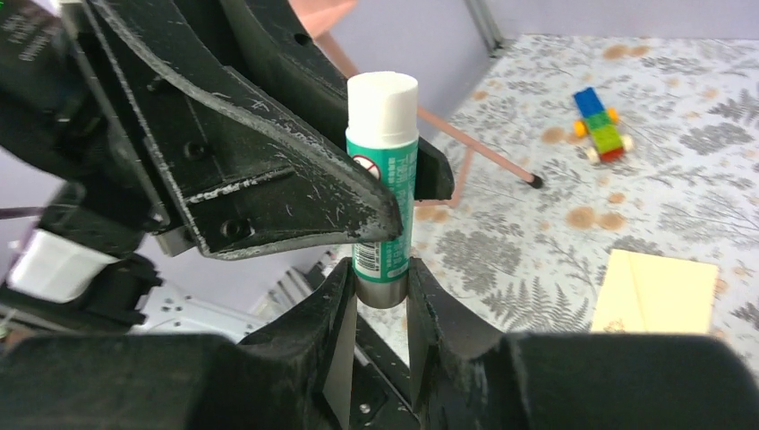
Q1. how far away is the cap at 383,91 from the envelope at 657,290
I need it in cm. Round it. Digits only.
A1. 51

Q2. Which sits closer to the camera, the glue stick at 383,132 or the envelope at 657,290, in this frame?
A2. glue stick

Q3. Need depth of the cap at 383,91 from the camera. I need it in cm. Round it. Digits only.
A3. 9

